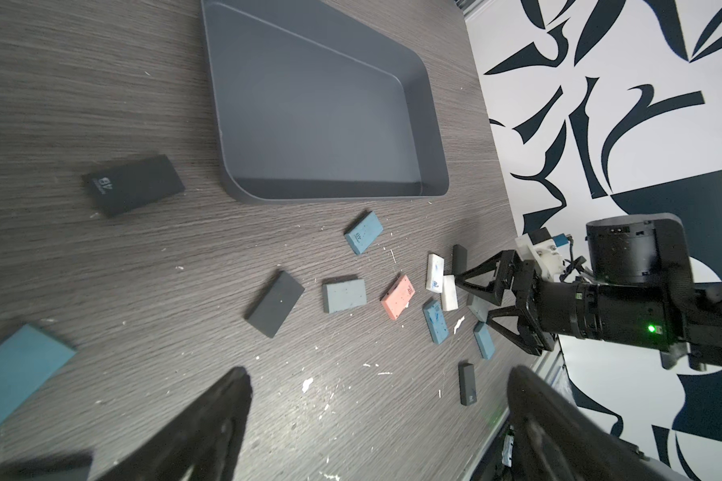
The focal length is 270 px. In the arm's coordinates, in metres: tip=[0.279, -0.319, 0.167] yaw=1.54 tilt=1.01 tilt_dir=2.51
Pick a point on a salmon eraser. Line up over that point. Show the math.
Salmon eraser: at (395, 301)
Where the gripper would land: (241, 350)
Error right in the picture ≈ 0.156 m
Error up in the picture ≈ 0.040 m
Picture right, in the arm's axes = (cos(yaw), sin(yaw)) = (cos(1.54), sin(1.54)) = (0.031, 1.000)
Picture up, in the arm's axes = (-sin(yaw), cos(yaw)) = (-1.000, 0.031)
Move = error right * picture right + error up * picture up = 0.156 * (0.031, 1.000) + 0.040 * (-1.000, 0.031) = (-0.035, 0.157) m
Target = tip + move = (0.279, -0.319) + (-0.035, 0.157) = (0.244, -0.162) m
Distance to move = sqrt((-0.035)^2 + 0.157^2) = 0.161 m
Already lined up (within 0.02 m)? 0.161 >= 0.02, so no
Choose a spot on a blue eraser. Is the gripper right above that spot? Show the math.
Blue eraser: at (368, 229)
Where the gripper would land: (241, 350)
Error right in the picture ≈ 0.114 m
Error up in the picture ≈ 0.111 m
Picture right, in the arm's axes = (cos(yaw), sin(yaw)) = (cos(1.54), sin(1.54)) = (0.031, 1.000)
Picture up, in the arm's axes = (-sin(yaw), cos(yaw)) = (-1.000, 0.031)
Move = error right * picture right + error up * picture up = 0.114 * (0.031, 1.000) + 0.111 * (-1.000, 0.031) = (-0.107, 0.117) m
Target = tip + move = (0.279, -0.319) + (-0.107, 0.117) = (0.172, -0.202) m
Distance to move = sqrt((-0.107)^2 + 0.117^2) = 0.159 m
Lined up (within 0.02 m)? 0.159 >= 0.02, so no
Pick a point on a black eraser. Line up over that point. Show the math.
Black eraser: at (124, 187)
Where the gripper would land: (241, 350)
Error right in the picture ≈ -0.085 m
Error up in the picture ≈ 0.095 m
Picture right, in the arm's axes = (cos(yaw), sin(yaw)) = (cos(1.54), sin(1.54)) = (0.031, 1.000)
Picture up, in the arm's axes = (-sin(yaw), cos(yaw)) = (-1.000, 0.031)
Move = error right * picture right + error up * picture up = -0.085 * (0.031, 1.000) + 0.095 * (-1.000, 0.031) = (-0.098, -0.082) m
Target = tip + move = (0.279, -0.319) + (-0.098, -0.082) = (0.181, -0.401) m
Distance to move = sqrt((-0.098)^2 + (-0.082)^2) = 0.128 m
Already lined up (within 0.02 m)? 0.128 >= 0.02, so no
